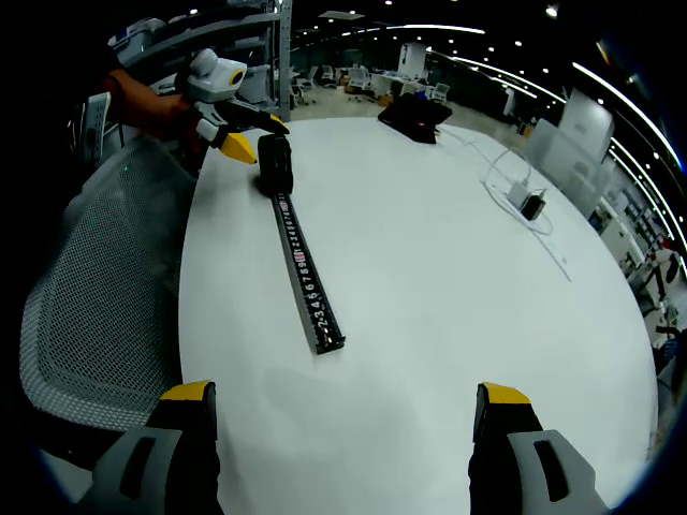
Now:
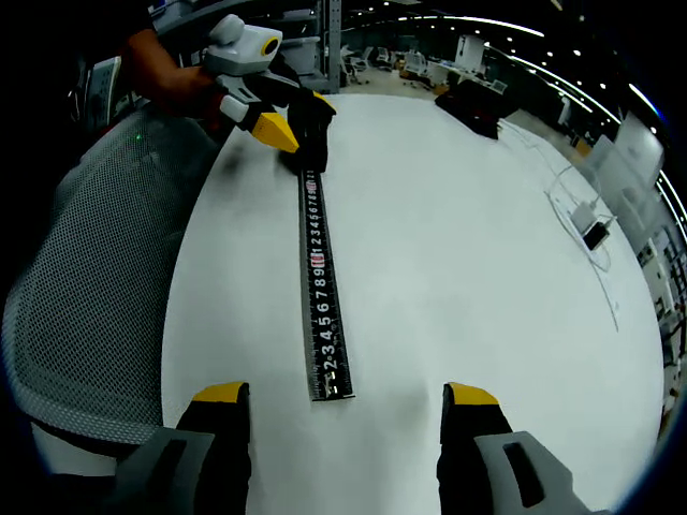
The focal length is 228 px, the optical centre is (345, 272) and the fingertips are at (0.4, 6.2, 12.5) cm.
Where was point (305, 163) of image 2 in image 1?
[274, 186]
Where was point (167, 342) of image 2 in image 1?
[184, 348]
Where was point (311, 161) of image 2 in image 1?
[279, 184]
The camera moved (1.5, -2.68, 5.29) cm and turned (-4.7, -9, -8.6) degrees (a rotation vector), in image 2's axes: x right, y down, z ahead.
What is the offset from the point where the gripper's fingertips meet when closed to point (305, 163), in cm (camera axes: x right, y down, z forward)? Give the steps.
Same point in image 1: (274, 186)
Lens distortion: too large to triangulate
Depth by eye ≈ 24.2 cm
Right of the camera ≈ -4.7 cm
Down from the camera ≈ -12.7 cm
From the fingertips = (right, down, depth) − fingertips = (-4.7, -12.7, 24.2) − (0.4, 6.2, 12.5) = (-5.1, -18.9, 11.7) cm
Between the fingers? no
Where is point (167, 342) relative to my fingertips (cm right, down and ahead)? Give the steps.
Same point in image 1: (184, 348)
Lens distortion: too large to triangulate
Depth by eye ≈ 14.3 cm
Right of the camera ≈ -15.1 cm
Down from the camera ≈ 6.0 cm
From the fingertips = (right, down, depth) − fingertips = (-15.1, 6.0, 14.3) − (0.4, 6.2, 12.5) = (-15.5, -0.2, 1.8) cm
Between the fingers? no
